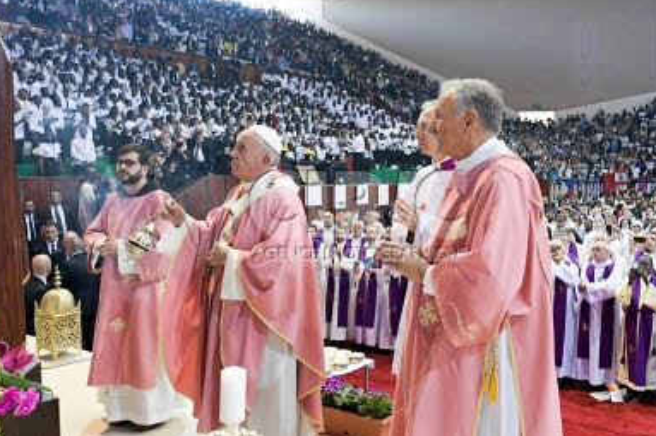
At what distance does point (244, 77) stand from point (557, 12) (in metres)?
14.0

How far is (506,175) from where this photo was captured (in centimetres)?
276

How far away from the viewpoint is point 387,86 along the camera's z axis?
27.7 metres

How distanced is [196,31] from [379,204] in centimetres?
957

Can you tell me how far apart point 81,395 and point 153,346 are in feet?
4.12

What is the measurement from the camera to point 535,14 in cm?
2774

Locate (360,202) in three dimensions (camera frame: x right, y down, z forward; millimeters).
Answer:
(699, -327, 14592)

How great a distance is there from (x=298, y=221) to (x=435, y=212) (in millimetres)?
994

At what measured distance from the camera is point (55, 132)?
1168cm

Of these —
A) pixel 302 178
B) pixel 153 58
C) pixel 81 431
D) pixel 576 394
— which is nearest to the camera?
pixel 81 431

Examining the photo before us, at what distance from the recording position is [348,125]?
68.7ft

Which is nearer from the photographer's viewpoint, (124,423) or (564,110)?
(124,423)

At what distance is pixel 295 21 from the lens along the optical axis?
28.1m

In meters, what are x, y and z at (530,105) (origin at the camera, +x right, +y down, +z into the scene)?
(8.61, -4.81, 29.06)

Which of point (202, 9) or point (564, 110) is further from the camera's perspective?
point (564, 110)

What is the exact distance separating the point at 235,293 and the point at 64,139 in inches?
368

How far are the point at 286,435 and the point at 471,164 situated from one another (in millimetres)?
1795

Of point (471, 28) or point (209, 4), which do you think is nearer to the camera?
point (209, 4)

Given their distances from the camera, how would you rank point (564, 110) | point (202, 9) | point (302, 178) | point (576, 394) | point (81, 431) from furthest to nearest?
point (564, 110)
point (202, 9)
point (302, 178)
point (576, 394)
point (81, 431)

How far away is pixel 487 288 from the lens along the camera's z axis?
2.64 metres

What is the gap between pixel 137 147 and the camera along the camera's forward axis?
219 inches

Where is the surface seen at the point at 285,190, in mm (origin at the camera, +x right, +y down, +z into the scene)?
(-235, -154, 3883)

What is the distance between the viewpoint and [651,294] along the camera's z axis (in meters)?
7.04
